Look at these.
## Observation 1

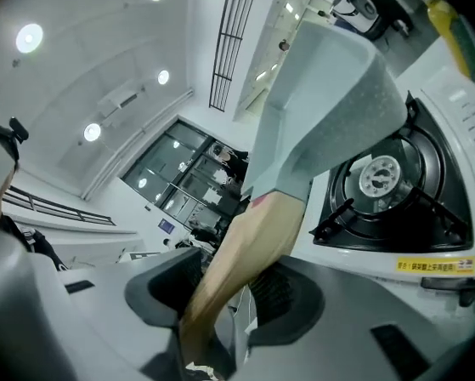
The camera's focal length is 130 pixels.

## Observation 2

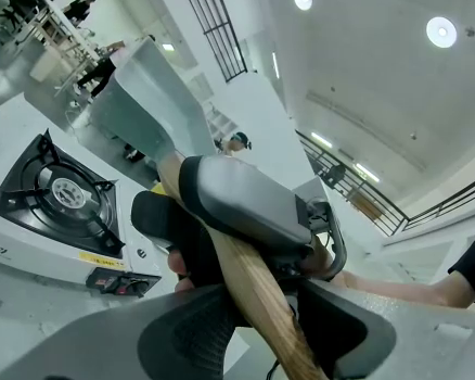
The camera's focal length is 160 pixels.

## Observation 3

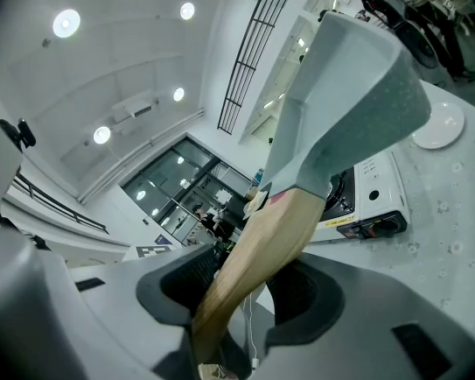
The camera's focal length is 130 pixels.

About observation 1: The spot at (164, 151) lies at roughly four hundred seventy-four centimetres from the camera.
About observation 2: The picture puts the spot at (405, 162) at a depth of three hundred eighty-three centimetres.
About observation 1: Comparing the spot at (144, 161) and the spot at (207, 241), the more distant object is the spot at (144, 161).
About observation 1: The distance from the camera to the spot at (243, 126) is five hundred fifty-six centimetres.
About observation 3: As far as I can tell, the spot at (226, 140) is six hundred eighteen centimetres from the camera.
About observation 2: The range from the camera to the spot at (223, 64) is four hundred twenty-six centimetres.
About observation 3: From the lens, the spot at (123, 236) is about three hundred twenty-nine centimetres away.
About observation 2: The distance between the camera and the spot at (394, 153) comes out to four hundred nine centimetres.
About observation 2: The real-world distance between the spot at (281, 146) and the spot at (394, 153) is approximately four hundred seventy-two centimetres.
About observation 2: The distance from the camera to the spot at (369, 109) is four hundred five centimetres.
